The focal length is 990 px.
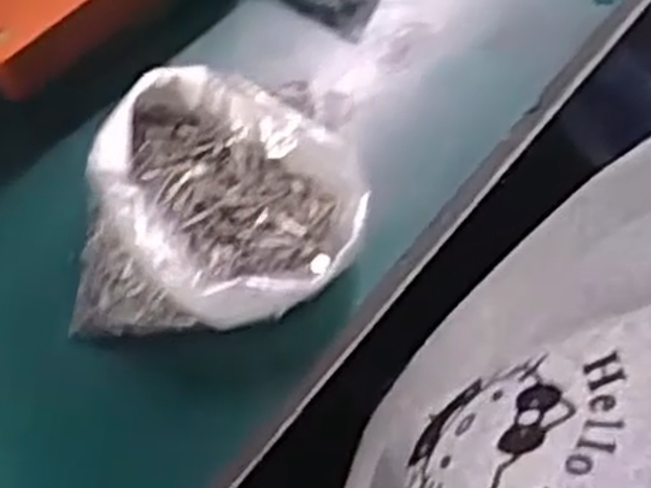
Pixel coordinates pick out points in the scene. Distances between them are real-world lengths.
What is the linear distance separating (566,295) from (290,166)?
123 mm

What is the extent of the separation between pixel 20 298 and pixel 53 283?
0.016 m

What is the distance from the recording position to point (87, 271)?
1.421 feet

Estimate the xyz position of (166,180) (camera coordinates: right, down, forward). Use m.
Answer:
(-0.069, -0.027, 0.422)

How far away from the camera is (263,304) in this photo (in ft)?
1.315

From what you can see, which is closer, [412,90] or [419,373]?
[419,373]

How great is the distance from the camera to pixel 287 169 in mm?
426

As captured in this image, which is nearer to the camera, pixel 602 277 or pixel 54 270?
pixel 602 277

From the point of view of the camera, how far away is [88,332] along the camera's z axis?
1.431 ft

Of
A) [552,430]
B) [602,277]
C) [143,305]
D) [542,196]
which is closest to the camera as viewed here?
[552,430]

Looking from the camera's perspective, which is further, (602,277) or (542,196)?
(542,196)

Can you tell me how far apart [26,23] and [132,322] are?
137 millimetres

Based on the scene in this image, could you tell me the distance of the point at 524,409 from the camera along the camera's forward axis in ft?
1.054

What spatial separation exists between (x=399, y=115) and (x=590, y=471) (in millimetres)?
455

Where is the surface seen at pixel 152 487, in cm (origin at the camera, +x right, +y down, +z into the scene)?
(-8.0, 11.1, 46.0)

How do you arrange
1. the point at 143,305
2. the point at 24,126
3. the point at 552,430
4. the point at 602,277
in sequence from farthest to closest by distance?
the point at 24,126
the point at 143,305
the point at 602,277
the point at 552,430

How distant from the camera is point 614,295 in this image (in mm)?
373

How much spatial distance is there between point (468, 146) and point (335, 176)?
0.323 metres

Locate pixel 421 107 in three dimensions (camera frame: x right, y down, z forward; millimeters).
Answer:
(68, -99, 720)

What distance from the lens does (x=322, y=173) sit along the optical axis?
1.394 ft

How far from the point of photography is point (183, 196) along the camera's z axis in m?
0.422

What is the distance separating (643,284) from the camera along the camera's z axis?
362 millimetres

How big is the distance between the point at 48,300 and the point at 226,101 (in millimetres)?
124
